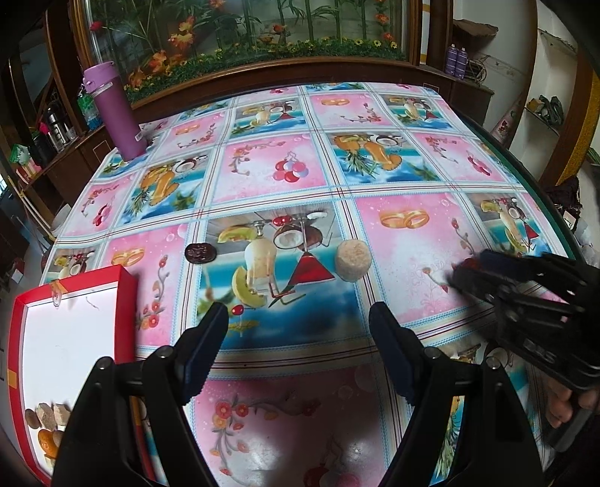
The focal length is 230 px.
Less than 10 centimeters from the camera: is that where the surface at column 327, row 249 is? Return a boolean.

False

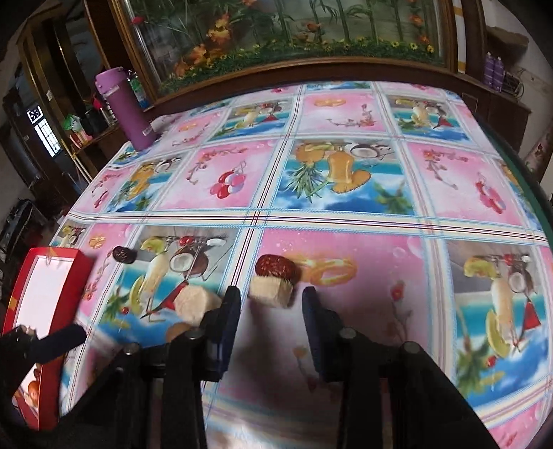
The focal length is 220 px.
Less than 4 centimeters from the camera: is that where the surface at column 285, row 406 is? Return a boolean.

False

